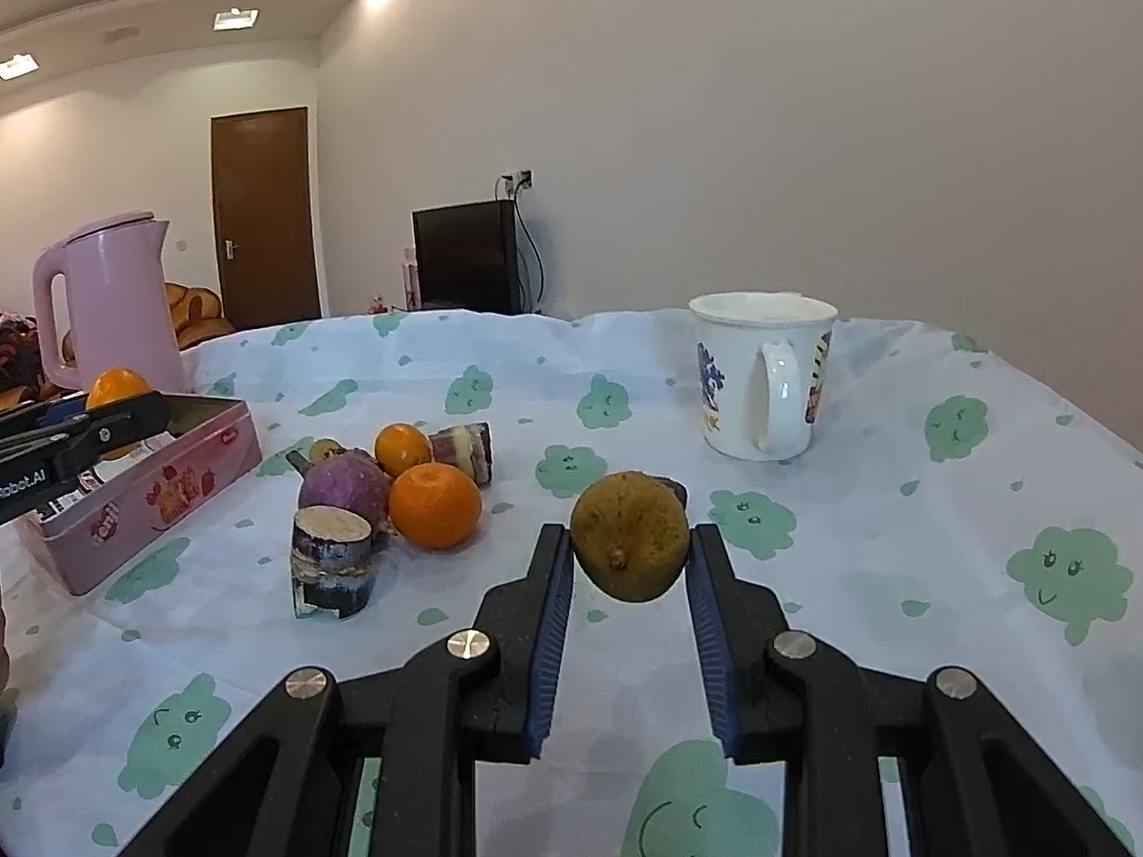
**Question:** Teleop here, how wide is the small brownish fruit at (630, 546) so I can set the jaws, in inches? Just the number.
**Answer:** 1.0

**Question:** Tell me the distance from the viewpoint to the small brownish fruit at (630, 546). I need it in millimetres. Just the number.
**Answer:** 110

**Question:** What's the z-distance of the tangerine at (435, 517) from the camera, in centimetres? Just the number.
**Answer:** 24.7

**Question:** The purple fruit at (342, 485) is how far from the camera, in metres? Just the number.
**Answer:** 0.236

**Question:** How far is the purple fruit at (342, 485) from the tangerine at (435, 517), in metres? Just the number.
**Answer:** 0.049

